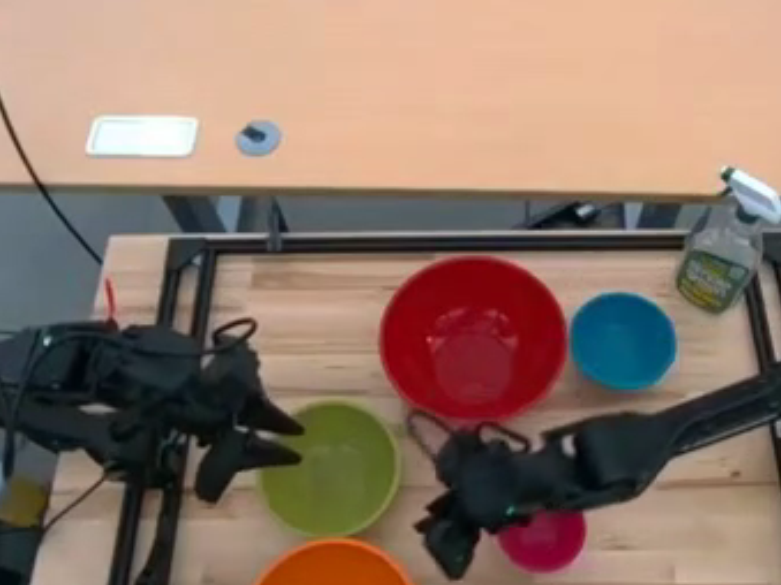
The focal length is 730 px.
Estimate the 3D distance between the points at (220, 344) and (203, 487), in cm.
14.9
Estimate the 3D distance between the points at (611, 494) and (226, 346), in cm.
40.7
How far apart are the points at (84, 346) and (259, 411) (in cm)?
18.7
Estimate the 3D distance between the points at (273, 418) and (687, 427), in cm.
44.0
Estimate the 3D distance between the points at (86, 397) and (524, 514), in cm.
42.6
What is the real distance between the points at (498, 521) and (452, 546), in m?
0.063
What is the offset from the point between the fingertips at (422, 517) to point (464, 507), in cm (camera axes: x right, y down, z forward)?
4.8, -2.6, -7.2
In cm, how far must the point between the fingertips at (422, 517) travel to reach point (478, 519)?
10.1
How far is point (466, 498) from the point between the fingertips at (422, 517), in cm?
10.8
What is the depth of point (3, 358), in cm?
68.7
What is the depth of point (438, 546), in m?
0.711
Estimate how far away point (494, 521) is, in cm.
75.9
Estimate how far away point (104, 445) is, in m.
0.893
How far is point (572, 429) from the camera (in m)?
0.704
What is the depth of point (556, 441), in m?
0.698
